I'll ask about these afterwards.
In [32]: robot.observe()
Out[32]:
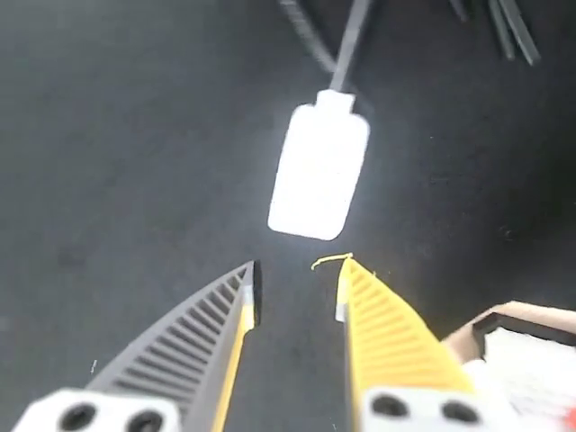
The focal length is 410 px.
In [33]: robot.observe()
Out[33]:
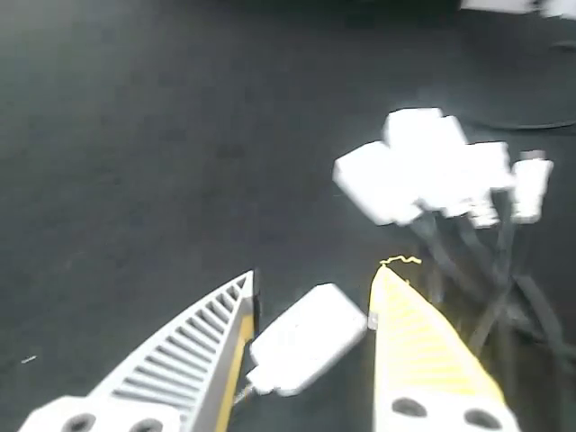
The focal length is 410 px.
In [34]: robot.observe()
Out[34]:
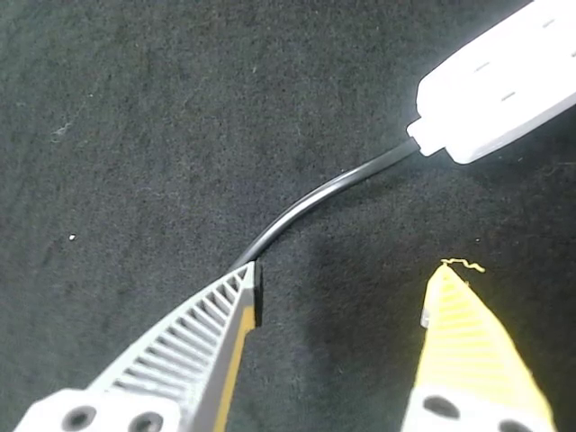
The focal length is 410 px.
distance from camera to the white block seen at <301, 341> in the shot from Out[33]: 0.193 metres.
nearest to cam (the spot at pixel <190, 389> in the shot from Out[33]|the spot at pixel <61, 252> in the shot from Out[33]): The spot at pixel <190, 389> in the shot from Out[33].
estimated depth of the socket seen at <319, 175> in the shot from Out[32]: 0.174 metres.
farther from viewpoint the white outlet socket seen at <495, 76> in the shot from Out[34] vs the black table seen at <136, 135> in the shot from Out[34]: The black table.
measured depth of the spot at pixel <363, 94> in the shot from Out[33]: 0.315 metres.
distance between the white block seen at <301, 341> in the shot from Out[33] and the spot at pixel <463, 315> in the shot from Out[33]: 0.093 metres.
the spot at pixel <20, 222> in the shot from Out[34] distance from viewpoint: 0.184 metres.
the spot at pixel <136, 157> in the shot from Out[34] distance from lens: 0.172 metres.
